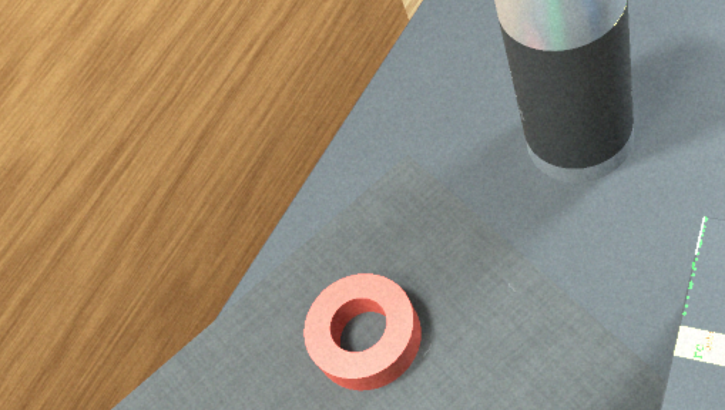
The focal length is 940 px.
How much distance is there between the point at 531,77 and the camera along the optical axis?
1.536ft

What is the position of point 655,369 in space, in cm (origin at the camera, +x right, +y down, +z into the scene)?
(15.0, 8.4, 47.2)

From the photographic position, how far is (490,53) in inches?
23.78

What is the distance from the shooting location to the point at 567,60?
44.7 cm

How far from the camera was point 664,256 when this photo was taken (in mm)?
502

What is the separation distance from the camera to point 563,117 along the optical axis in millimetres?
486

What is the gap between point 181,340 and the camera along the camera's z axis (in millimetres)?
1105

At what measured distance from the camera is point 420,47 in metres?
0.622

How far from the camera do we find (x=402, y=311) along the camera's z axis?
0.506 meters

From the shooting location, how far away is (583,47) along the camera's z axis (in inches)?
17.33
